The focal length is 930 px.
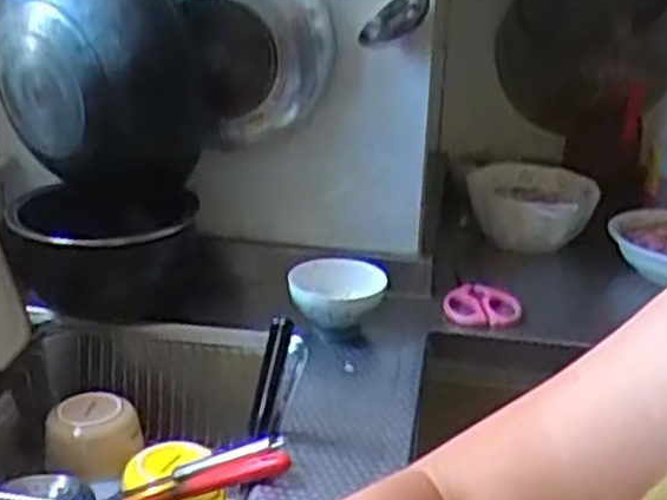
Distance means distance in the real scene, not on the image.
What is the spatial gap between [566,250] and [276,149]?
1.465 ft

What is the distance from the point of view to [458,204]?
4.679 feet

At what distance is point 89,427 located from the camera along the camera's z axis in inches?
38.92

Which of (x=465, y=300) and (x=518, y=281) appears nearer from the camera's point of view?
(x=465, y=300)

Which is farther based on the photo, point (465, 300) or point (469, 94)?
point (469, 94)

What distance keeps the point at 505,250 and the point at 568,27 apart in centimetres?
34.8

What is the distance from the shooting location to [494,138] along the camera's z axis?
1.443 metres

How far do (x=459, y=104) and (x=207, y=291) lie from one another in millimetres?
506

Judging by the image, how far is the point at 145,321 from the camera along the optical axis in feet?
3.477

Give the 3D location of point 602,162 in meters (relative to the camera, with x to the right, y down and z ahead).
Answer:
(0.391, -0.128, 1.376)

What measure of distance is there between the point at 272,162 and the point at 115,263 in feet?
0.722

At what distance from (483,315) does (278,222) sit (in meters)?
0.281

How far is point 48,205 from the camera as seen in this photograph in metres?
1.129

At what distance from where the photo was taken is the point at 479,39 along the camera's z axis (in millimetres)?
1372

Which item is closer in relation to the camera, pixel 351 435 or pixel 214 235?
pixel 351 435

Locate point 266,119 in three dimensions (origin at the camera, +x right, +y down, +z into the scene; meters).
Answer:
(-0.077, -0.148, 1.052)

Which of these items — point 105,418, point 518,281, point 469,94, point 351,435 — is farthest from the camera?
point 469,94

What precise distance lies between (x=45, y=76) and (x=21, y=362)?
31.5 centimetres

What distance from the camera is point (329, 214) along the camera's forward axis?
1.247m

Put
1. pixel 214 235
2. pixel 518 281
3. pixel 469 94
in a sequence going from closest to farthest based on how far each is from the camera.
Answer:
1. pixel 214 235
2. pixel 518 281
3. pixel 469 94

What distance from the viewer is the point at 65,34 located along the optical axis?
3.048ft

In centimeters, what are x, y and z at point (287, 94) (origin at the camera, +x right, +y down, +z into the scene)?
(-5.2, -17.6, 105.1)

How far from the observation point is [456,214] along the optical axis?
1417 mm
